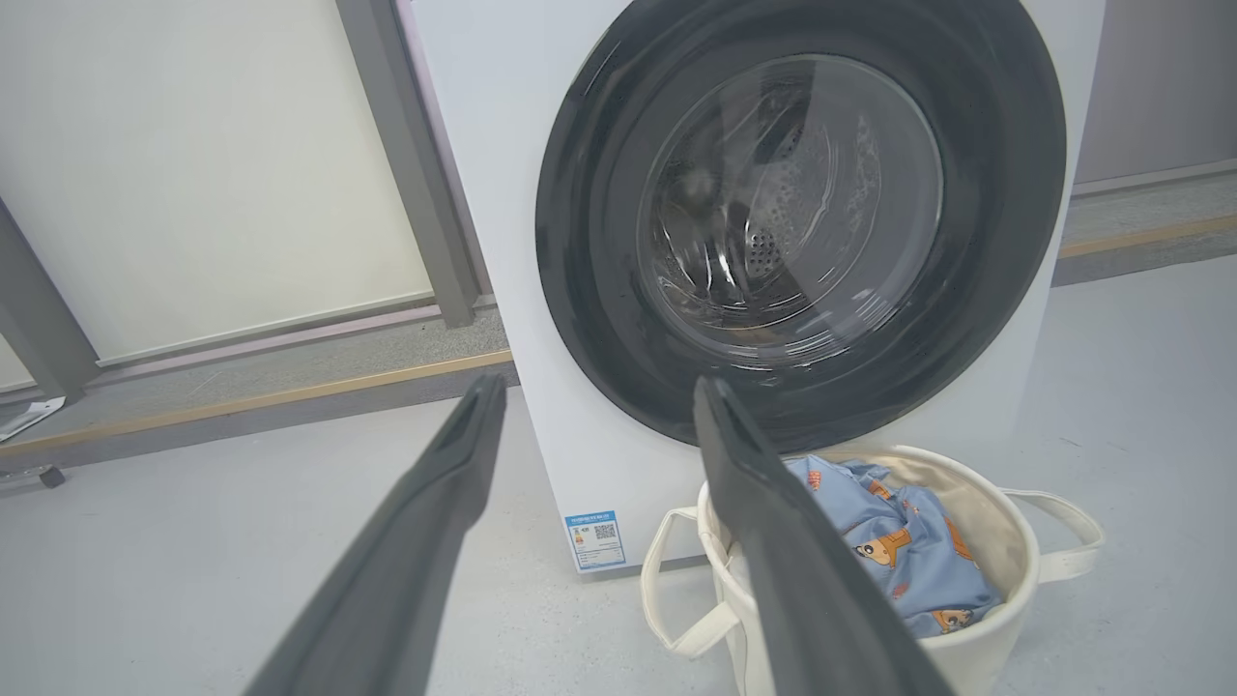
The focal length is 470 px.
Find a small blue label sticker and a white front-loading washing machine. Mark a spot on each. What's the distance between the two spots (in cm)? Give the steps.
Small blue label sticker: pixel (590, 528), depth ≈ 62.0 cm
White front-loading washing machine: pixel (766, 172), depth ≈ 46.4 cm
Gap across the image ≈ 45.1 cm
Depth gap = 62.0 - 46.4 = 15.6 cm
Total distance = √(gap across the image² + depth gap²) = √(45.1² + 15.6²) = 47.7 cm
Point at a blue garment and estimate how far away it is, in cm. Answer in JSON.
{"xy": [891, 520], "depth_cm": 45.1}
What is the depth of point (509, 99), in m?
0.39
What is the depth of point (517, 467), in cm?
93.7
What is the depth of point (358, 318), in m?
1.32
